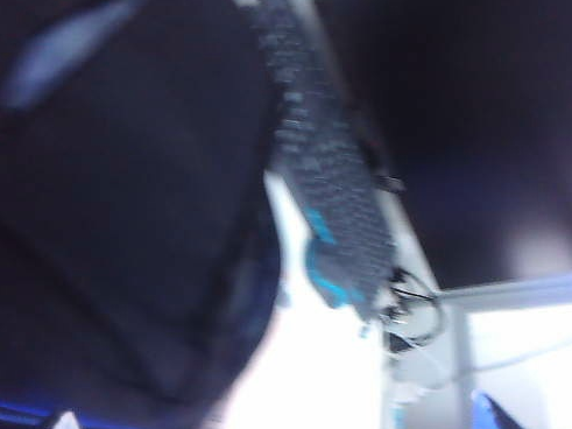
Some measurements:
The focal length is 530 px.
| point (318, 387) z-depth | 583 mm |
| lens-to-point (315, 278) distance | 591 mm |
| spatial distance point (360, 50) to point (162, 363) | 430 mm |
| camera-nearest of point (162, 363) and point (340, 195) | point (162, 363) |
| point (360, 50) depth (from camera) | 550 mm |
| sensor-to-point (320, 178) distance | 608 mm |
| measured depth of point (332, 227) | 633 mm |
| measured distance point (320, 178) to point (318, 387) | 232 mm |
